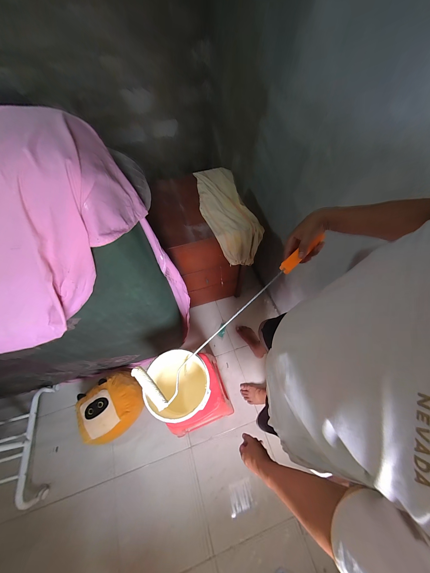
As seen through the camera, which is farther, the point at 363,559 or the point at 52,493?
the point at 52,493

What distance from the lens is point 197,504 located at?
973mm

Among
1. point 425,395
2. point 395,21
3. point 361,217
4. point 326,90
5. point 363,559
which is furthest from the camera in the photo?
point 326,90

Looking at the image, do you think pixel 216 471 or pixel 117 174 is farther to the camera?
pixel 216 471

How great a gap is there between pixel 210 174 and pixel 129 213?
2.729 feet

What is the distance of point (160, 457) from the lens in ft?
3.48

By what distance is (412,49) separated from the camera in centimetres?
60.6

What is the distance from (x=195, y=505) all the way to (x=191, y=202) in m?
1.47

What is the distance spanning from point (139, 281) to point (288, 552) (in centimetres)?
132.5

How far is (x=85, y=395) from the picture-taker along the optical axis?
3.403 feet

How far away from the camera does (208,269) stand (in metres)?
1.10

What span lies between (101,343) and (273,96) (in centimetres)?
146.2

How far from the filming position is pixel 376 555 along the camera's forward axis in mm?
204

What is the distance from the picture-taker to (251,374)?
1251 mm

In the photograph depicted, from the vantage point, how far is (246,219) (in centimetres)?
89.9

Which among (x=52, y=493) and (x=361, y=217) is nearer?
(x=361, y=217)

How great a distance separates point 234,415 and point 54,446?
3.200 ft

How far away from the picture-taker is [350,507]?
0.839 ft

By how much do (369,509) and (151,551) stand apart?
1210 millimetres

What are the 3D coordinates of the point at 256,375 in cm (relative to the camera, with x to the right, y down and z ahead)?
(25.5, 55.0, 124.8)

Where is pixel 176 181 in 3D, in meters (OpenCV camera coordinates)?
(-0.208, -0.561, 1.076)

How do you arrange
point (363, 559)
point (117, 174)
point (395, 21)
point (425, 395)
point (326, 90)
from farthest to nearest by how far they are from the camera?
point (326, 90) > point (395, 21) > point (117, 174) > point (363, 559) > point (425, 395)

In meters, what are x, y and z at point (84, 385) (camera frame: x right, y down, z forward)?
(-0.777, 0.590, 1.201)
